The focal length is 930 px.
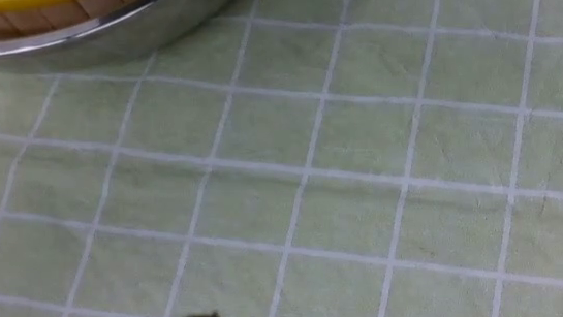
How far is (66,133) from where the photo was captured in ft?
1.603

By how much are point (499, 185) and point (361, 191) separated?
0.208 feet

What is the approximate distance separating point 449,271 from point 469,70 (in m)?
0.101

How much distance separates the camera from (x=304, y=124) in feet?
1.489

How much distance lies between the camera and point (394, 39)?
1.513ft

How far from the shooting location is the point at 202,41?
1.608 ft

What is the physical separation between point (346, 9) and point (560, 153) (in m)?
0.134

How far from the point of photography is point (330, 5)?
0.481m

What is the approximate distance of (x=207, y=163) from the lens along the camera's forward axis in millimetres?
459

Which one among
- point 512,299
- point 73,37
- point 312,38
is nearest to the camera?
point 512,299

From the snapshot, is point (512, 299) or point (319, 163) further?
point (319, 163)

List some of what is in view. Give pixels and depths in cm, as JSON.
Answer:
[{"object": "steamer", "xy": [4, 22], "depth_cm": 45.6}, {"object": "pot", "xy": [129, 34], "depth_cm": 44.6}]

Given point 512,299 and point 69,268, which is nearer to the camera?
point 512,299

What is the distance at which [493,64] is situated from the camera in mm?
440

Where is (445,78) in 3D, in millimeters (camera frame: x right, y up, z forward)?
(79, 38, 444)

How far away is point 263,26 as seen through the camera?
48.5 centimetres

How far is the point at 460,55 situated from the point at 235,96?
11.4 cm

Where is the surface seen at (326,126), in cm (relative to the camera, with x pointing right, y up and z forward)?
(2.2, 1.5, 45.1)
